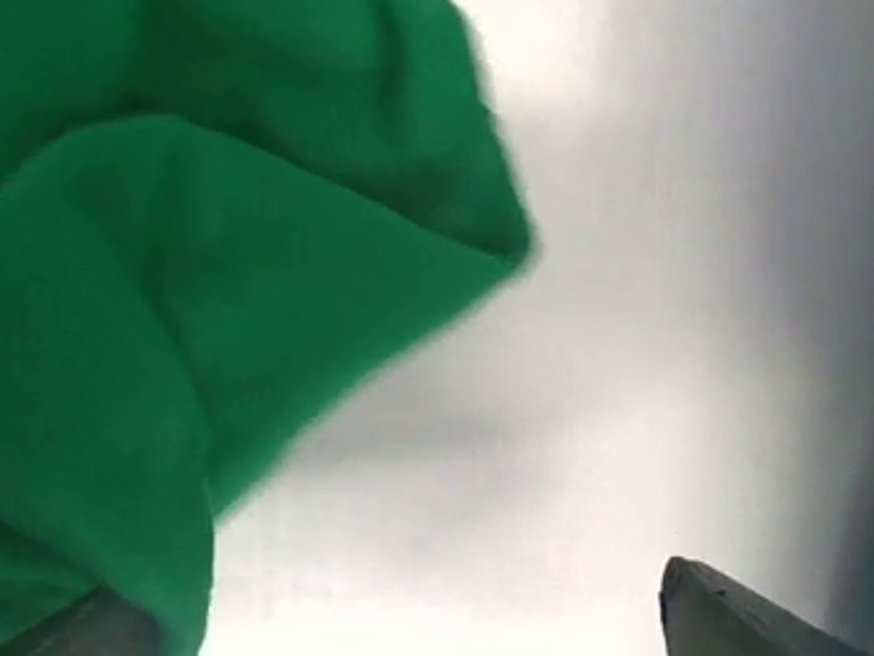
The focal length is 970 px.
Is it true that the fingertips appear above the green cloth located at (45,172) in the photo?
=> No.
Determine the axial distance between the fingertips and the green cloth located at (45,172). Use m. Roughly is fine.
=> Still 0.03 meters.
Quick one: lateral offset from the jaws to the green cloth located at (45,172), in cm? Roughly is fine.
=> Around 5 centimeters to the left.
